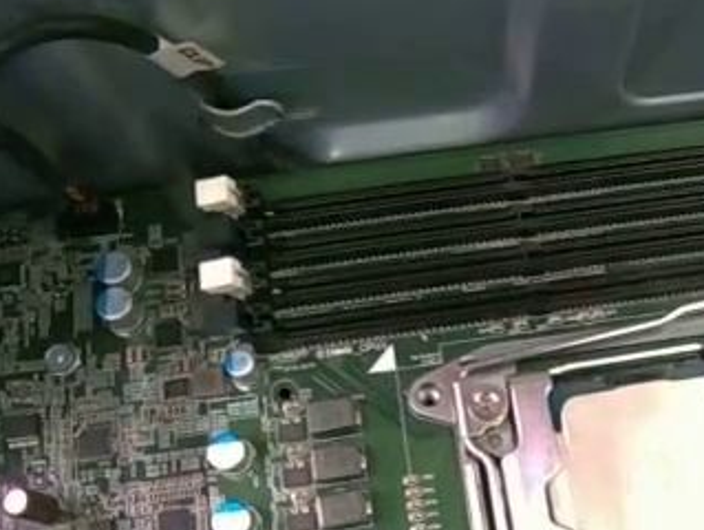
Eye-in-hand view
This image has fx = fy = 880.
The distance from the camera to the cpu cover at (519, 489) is 7 inches.
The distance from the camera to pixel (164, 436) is 8 inches.
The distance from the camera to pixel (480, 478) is 7 inches.
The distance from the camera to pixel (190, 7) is 7 inches.
